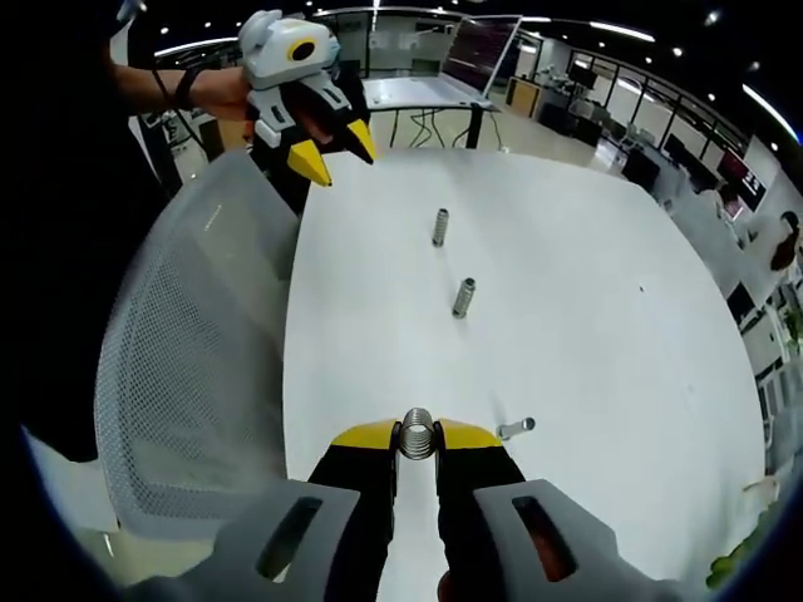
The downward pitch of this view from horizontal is 55°.
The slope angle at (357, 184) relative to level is 0°.
